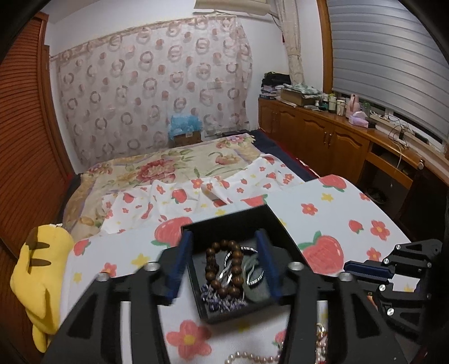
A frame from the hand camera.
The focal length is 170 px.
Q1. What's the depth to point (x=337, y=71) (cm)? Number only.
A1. 119.9

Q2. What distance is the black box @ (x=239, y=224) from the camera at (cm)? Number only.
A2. 24.7

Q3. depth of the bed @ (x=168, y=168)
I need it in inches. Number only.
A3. 41.6

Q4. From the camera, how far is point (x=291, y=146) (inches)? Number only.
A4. 68.3

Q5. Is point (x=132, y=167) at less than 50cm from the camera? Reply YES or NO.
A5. NO

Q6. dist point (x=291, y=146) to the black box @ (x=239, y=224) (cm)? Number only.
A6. 172.7

